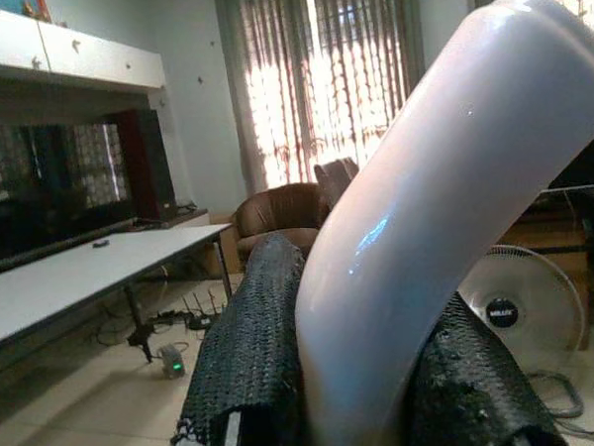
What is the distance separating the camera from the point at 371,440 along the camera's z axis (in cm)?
6.3

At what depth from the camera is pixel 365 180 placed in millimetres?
68

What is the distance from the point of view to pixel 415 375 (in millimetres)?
62

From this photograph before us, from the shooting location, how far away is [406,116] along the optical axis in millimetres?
68

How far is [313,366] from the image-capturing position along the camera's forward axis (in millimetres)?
65

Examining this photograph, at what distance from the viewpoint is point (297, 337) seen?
0.07m

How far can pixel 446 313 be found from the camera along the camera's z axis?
0.07 m

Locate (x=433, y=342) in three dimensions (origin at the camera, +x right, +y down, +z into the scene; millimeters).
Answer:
(21, 19, 62)

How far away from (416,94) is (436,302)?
3.5cm

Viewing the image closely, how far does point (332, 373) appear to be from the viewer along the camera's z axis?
2.49 inches

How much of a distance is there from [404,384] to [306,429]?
18 mm

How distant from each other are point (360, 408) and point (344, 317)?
15 millimetres

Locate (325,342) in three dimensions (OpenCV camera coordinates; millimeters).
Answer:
(4, 19, 64)

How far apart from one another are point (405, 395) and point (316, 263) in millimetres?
25

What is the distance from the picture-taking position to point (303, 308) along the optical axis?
0.07 meters

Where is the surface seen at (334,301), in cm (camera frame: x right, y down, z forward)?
(0.6, 1.2, 6.4)
